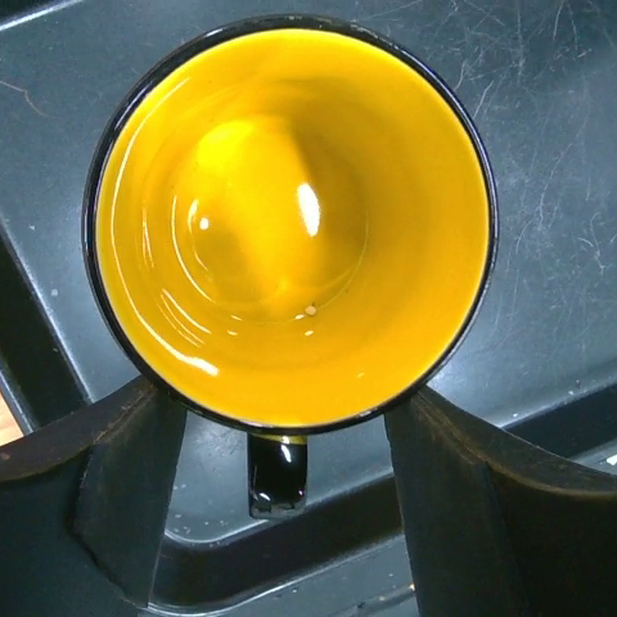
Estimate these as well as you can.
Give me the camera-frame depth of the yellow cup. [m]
0.145 metres
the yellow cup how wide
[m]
0.086 metres
